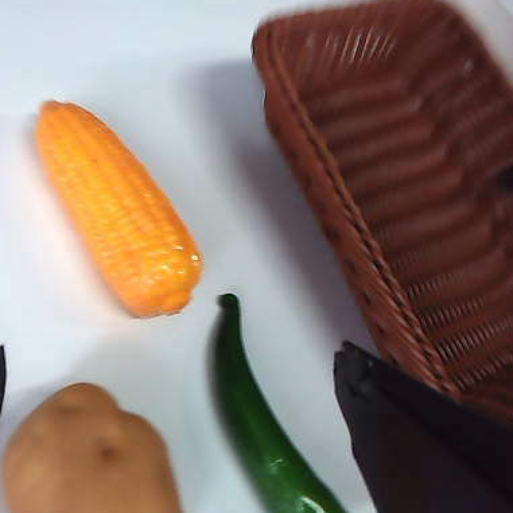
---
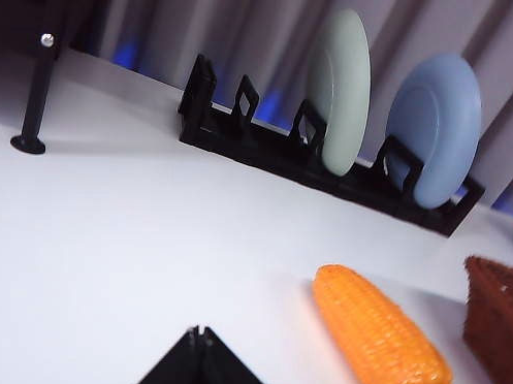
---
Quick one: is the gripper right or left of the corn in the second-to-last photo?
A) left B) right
B

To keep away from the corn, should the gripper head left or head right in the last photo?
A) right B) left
B

